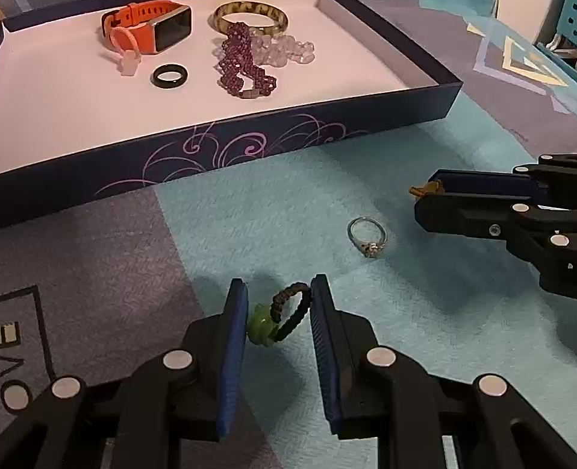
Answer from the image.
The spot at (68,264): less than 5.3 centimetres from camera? nope
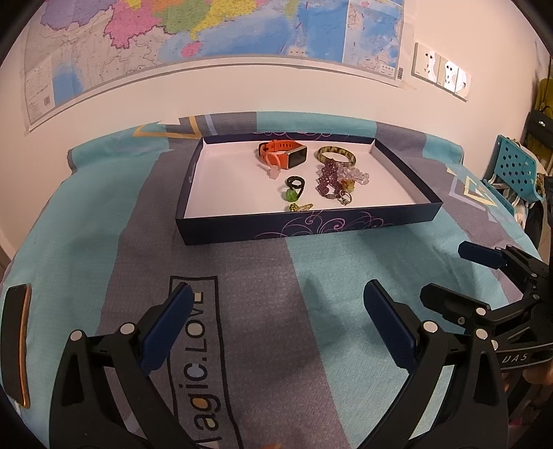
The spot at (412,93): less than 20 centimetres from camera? nope
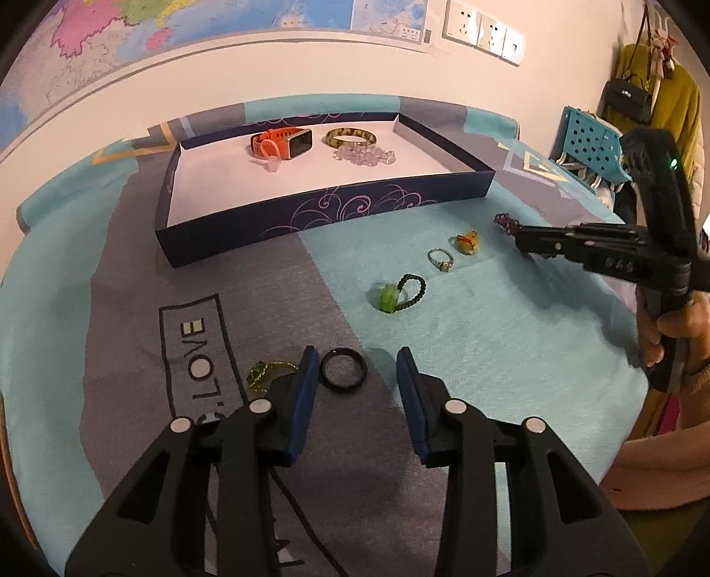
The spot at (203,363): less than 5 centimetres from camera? nope
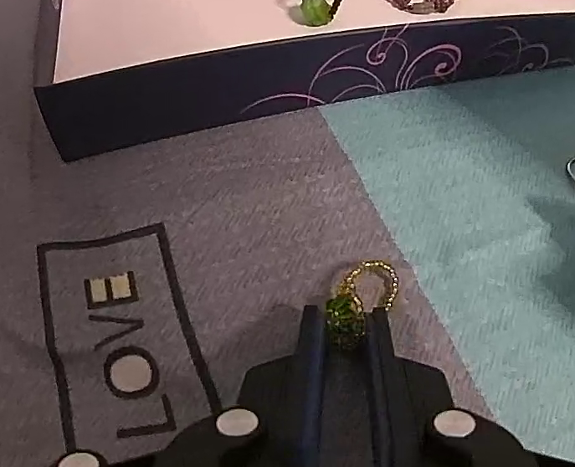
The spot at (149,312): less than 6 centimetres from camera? nope
